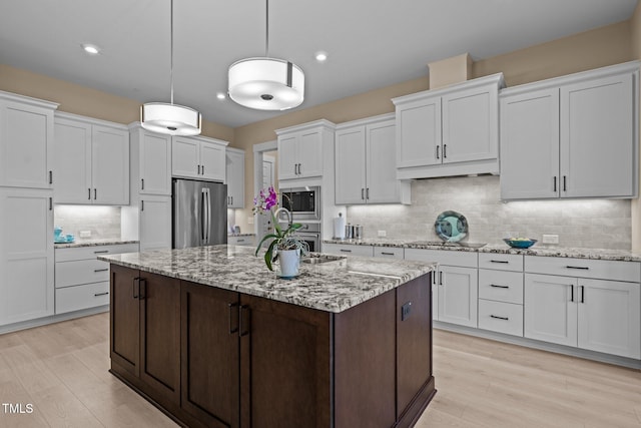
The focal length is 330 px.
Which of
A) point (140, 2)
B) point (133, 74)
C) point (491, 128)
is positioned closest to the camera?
point (140, 2)

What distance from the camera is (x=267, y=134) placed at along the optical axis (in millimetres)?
6098

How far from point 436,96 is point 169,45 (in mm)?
2914

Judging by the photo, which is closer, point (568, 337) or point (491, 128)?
point (568, 337)

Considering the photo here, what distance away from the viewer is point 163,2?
2.77 m

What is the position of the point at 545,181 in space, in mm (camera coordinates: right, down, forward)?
(2170, -309, 3213)

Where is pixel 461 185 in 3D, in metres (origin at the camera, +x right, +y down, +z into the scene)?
(1.68, -0.34, 3.98)

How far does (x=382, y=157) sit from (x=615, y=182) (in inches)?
91.7

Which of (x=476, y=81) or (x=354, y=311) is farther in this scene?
(x=476, y=81)

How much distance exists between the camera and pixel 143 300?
225 cm

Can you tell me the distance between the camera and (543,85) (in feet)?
10.5

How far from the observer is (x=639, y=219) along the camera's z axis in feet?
9.11

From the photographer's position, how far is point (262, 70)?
1717 mm

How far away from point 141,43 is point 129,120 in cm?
192

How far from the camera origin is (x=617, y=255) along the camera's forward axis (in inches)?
108

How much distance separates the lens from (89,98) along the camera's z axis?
4562 mm

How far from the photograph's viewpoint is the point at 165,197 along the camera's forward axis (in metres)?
4.95

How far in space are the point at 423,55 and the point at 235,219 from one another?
450 cm

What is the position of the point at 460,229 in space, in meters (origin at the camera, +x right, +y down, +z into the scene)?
(1.65, 0.18, 3.94)

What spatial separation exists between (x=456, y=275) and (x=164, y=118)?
9.98 feet

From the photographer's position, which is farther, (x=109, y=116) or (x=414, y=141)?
(x=109, y=116)

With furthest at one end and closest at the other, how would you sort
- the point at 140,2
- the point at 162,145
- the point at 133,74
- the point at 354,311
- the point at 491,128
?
the point at 162,145, the point at 133,74, the point at 491,128, the point at 140,2, the point at 354,311

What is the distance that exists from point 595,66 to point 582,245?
5.70ft
